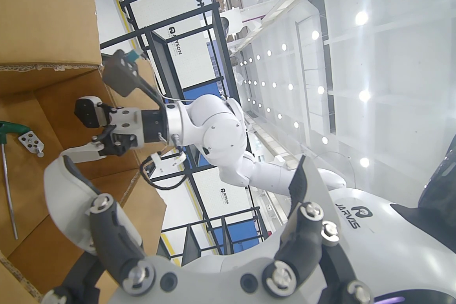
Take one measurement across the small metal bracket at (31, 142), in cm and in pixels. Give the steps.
True size ≈ 4.9 cm
Opposite edges: (23, 134), (43, 154)
Size in the image = √((43 - 23)² + (154 - 134)²) = 28 px
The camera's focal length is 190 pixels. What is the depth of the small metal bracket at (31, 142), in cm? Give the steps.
Depth = focal length · true size / size in the image = 190 · 4.9 / 28 = 33.3 cm
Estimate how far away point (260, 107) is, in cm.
712.8
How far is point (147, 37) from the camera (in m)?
0.876
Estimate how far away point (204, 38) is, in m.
2.733
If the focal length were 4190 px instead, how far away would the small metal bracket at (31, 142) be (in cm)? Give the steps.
Depth = focal length · true size / size in the image = 4190 · 4.9 / 28 = 733.2 cm
